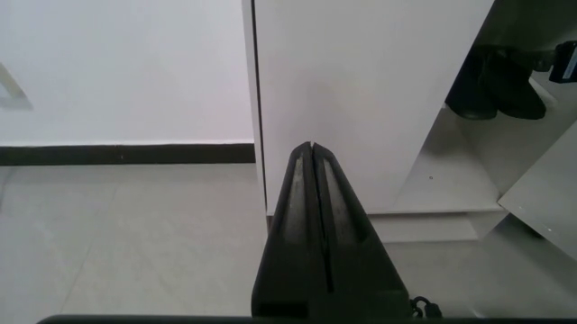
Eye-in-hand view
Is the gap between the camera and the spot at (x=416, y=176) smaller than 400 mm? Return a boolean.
false
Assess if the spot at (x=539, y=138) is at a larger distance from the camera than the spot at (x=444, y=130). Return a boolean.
false
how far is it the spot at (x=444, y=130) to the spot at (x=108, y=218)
~759 mm
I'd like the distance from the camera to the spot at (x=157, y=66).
~549 mm
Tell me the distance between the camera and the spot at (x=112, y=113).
~622 mm
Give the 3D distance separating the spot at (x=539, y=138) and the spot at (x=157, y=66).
~664 mm
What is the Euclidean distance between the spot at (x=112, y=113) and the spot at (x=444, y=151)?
~704 mm
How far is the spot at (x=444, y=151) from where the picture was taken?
~598 mm
